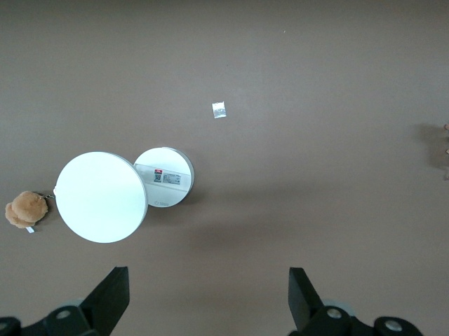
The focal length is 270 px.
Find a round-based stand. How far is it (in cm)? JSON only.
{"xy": [164, 168], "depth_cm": 52.3}
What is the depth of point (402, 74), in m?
0.522
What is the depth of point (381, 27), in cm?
51.2
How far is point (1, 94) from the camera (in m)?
0.542
